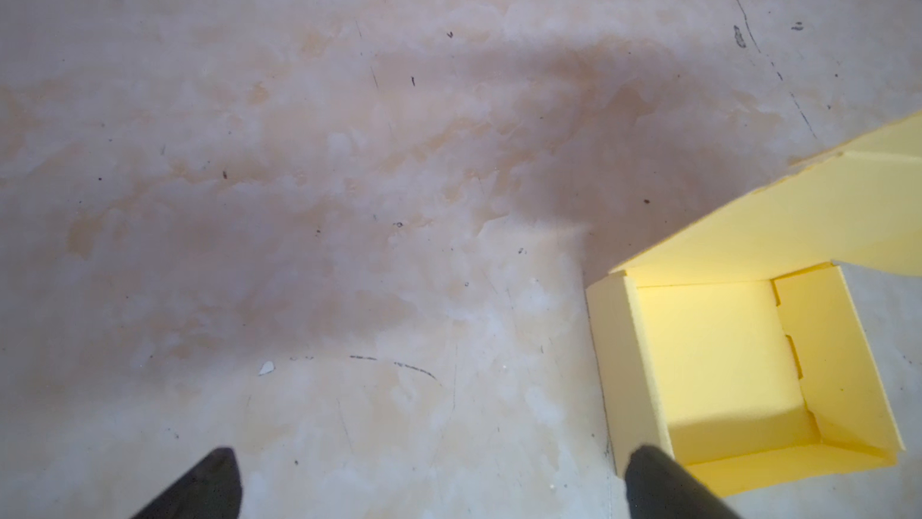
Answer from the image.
how far the paper box seen at (x=737, y=362) from gripper fingers
Measure in inches. About 10.2in.
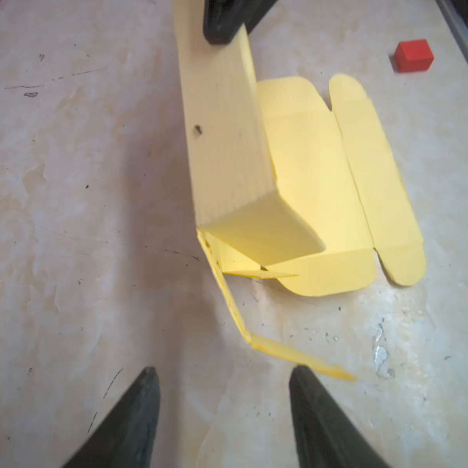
how far the small red square seen at (x=413, y=55) from gripper fingers
Measure in inches. About 14.5in.
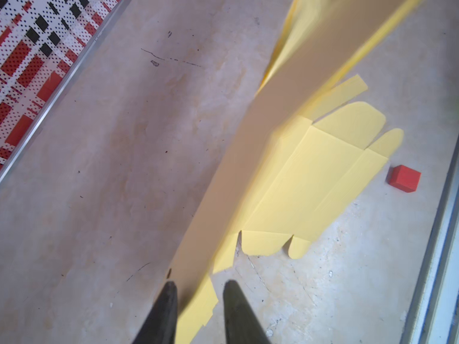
how far the small red square seen at (x=405, y=176) from gripper fingers
Measure in inches. About 15.5in.
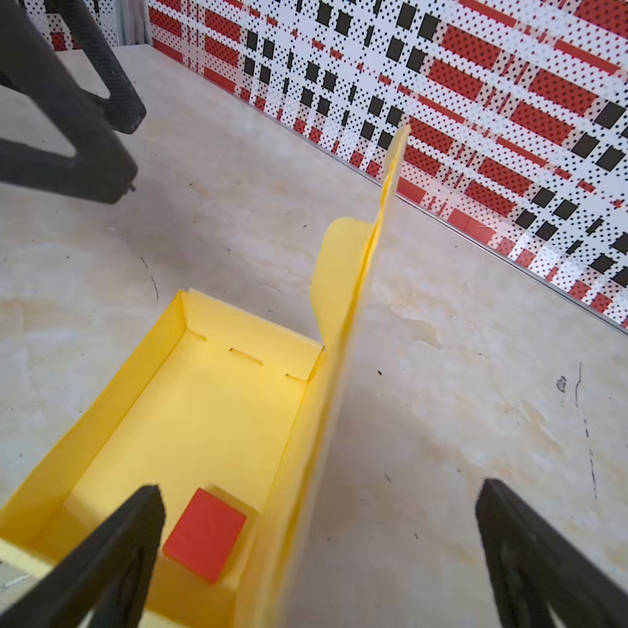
how far the small red square seen at (x=199, y=544) from gripper fingers
Measure in inches. About 4.5in.
